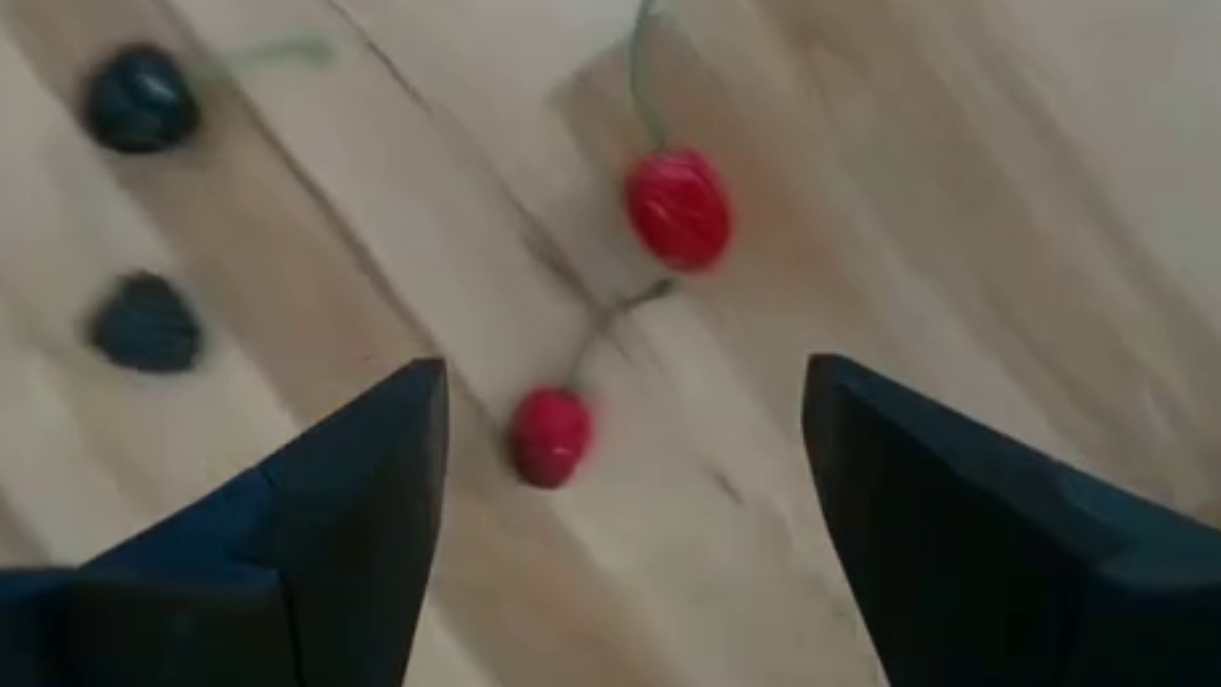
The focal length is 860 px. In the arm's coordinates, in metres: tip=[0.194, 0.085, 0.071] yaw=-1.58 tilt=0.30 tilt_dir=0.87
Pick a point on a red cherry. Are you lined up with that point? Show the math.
Red cherry: at (677, 204)
Going straight down, the gripper lands at: (687, 276)
Error right in the image ≈ -0.002 m
Error up in the image ≈ 0.015 m
Image right, in the arm's axes = (cos(yaw), sin(yaw)) = (cos(-1.58), sin(-1.58)) = (-0.009, -1.000)
Image up, in the arm's axes = (-sin(yaw), cos(yaw)) = (1.000, -0.009)
Move = error right × image right + error up × image up = -0.002 × (-0.009, -1.000) + 0.015 × (1.000, -0.009) = (0.015, 0.002) m
New position = tip + move = (0.194, 0.085) + (0.015, 0.002) = (0.209, 0.087) m
Distance to move = √(0.015² + 0.002²) = 0.015 m
Lined up (within 0.02 m)? 0.015 < 0.02, so yes
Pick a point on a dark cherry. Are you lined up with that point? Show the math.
Dark cherry: at (136, 99)
Going straight down, the gripper lands at: (687, 276)
Error right in the image ≈ -0.119 m
Error up in the image ≈ 0.036 m
Image right, in the arm's axes = (cos(yaw), sin(yaw)) = (cos(-1.58), sin(-1.58)) = (-0.009, -1.000)
Image up, in the arm's axes = (-sin(yaw), cos(yaw)) = (1.000, -0.009)
Move = error right × image right + error up × image up = -0.119 × (-0.009, -1.000) + 0.036 × (1.000, -0.009) = (0.037, 0.119) m
New position = tip + move = (0.194, 0.085) + (0.037, 0.119) = (0.231, 0.204) m
Distance to move = √(0.037² + 0.119²) = 0.125 m
Lined up (within 0.02 m)? 0.125 ≥ 0.02, so no
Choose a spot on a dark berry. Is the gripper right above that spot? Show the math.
Dark berry: at (144, 326)
Going straight down, the gripper lands at: (687, 276)
Error right in the image ≈ -0.123 m
Error up in the image ≈ -0.016 m
Image right, in the arm's axes = (cos(yaw), sin(yaw)) = (cos(-1.58), sin(-1.58)) = (-0.009, -1.000)
Image up, in the arm's axes = (-sin(yaw), cos(yaw)) = (1.000, -0.009)
Move = error right × image right + error up × image up = -0.123 × (-0.009, -1.000) + (-0.016) × (1.000, -0.009) = (-0.015, 0.123) m
New position = tip + move = (0.194, 0.085) + (-0.015, 0.123) = (0.179, 0.208) m
Distance to move = √((-0.015)² + 0.123²) = 0.124 m
Lined up (within 0.02 m)? 0.124 ≥ 0.02, so no
